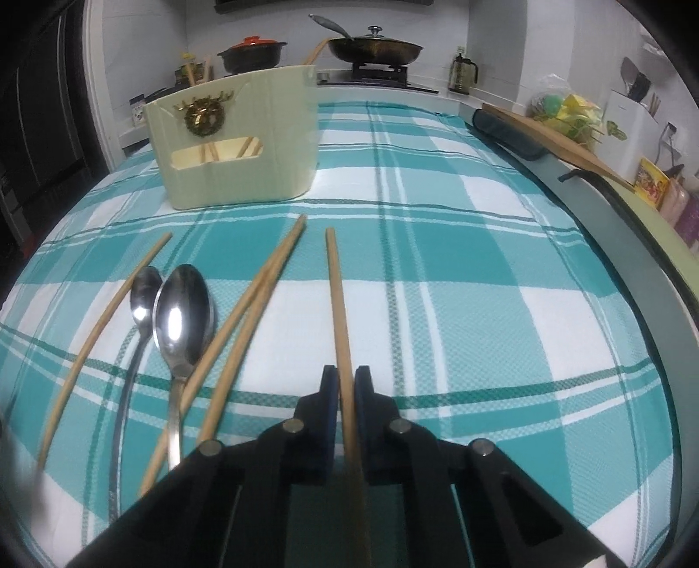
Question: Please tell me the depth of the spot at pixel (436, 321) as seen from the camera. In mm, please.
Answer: 148 mm from the camera.

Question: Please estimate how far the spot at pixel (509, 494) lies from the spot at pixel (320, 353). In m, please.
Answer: Looks like 0.108 m.

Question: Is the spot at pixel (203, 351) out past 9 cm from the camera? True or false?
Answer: True.

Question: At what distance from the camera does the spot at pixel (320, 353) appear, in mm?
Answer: Around 136 mm.

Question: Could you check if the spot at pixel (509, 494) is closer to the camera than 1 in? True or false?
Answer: False.

